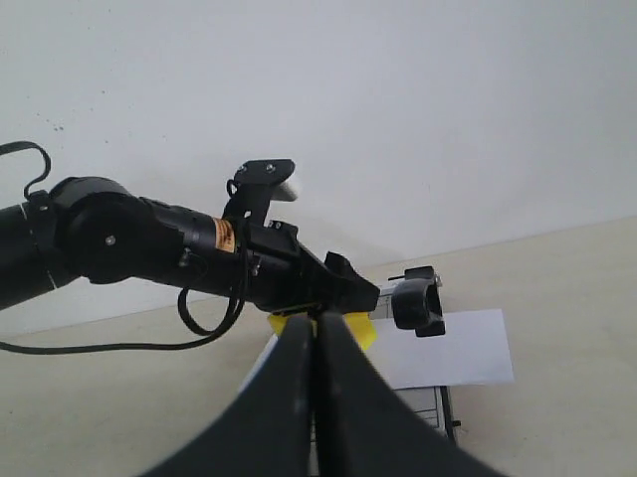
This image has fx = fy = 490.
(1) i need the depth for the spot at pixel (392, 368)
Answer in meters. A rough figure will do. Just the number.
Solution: 0.43
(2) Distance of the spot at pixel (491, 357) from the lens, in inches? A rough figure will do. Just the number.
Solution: 16
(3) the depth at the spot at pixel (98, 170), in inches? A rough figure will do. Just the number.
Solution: 29
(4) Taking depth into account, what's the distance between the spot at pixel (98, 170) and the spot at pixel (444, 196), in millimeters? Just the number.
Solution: 501
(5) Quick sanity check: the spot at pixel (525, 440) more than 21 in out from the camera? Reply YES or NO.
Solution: NO
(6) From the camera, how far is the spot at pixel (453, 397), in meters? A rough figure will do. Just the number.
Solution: 0.43
